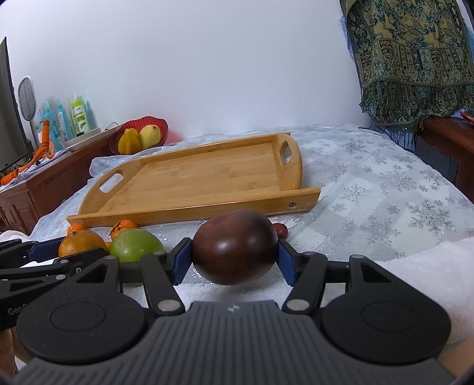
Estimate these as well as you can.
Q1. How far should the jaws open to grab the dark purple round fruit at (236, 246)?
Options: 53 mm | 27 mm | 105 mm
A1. 53 mm

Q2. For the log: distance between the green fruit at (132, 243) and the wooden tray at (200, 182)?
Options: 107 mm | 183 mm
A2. 183 mm

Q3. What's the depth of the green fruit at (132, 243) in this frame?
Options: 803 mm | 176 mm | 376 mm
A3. 176 mm

